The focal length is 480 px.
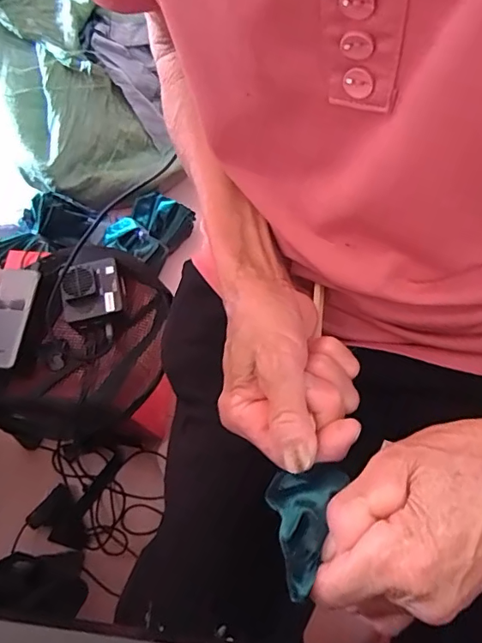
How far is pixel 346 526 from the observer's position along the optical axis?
212 millimetres

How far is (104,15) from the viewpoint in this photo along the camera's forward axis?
98.5cm

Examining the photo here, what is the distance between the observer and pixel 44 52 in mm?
933

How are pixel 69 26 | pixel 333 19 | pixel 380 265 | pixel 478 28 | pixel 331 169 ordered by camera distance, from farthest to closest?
pixel 69 26 → pixel 380 265 → pixel 331 169 → pixel 333 19 → pixel 478 28

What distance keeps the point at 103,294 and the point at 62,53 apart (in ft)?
2.039

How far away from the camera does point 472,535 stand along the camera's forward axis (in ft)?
0.624

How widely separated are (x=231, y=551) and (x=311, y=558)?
0.500 feet

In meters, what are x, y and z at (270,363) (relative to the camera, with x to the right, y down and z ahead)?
(0.015, 0.021, 0.253)

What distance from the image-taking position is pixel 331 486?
0.230 metres

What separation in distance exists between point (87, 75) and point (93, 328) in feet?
2.052

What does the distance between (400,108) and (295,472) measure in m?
0.171

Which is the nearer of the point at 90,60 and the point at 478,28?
the point at 478,28

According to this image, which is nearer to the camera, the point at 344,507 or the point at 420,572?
the point at 420,572

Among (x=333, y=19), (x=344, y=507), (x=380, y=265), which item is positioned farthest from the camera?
(x=380, y=265)

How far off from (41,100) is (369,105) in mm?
978

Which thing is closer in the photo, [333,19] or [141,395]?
[333,19]

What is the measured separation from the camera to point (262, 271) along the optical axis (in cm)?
29.6

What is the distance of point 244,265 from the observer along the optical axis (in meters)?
0.292

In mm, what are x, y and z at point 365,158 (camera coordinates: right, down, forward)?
(58, -76, 221)

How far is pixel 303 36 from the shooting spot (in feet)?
0.610

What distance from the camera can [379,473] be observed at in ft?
0.700

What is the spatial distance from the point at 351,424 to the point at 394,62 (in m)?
0.165

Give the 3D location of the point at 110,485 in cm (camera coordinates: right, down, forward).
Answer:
(-24.0, 30.0, 90.4)
